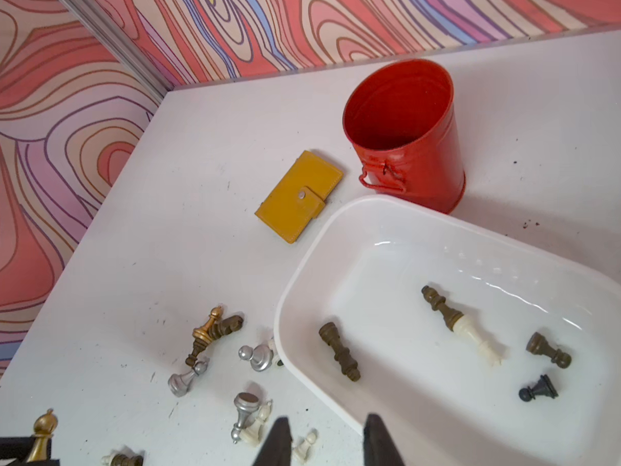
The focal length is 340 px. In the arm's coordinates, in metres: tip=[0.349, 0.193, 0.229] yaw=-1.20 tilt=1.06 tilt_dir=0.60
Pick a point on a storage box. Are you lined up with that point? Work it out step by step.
Storage box: pixel (440, 245)
Where the gripper would land, going straight down: (439, 455)
Error right in the picture ≈ 0.029 m
Error up in the picture ≈ 0.154 m
Picture right, in the arm's axes = (cos(yaw), sin(yaw)) = (cos(-1.20), sin(-1.20)) = (0.362, -0.932)
Picture up, in the arm's axes = (-sin(yaw), cos(yaw)) = (0.932, 0.362)
Move = error right × picture right + error up × picture up = 0.029 × (0.362, -0.932) + 0.154 × (0.932, 0.362) = (0.154, 0.029) m
Target = tip + move = (0.349, 0.193) + (0.154, 0.029) = (0.503, 0.222) m
Length of the move = √(0.154² + 0.029²) = 0.157 m
Lined up (within 0.02 m)? 0.157 ≥ 0.02, so no
